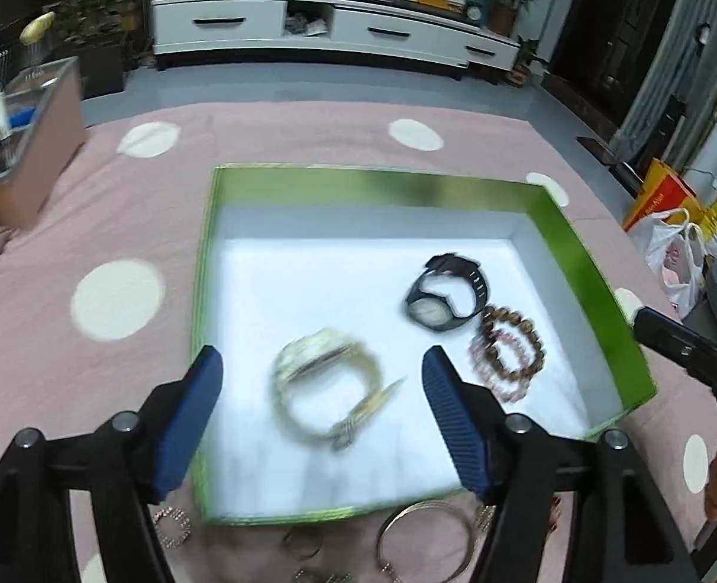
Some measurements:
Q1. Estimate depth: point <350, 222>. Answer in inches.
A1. Around 11.0 in

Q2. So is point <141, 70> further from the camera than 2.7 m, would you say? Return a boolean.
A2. False

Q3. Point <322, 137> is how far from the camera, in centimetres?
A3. Around 37.8 cm

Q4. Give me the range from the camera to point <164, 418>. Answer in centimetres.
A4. Around 7.6 cm

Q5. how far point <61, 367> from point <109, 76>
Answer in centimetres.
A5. Around 152.9 cm

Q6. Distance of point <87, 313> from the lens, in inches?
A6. Around 8.0 in

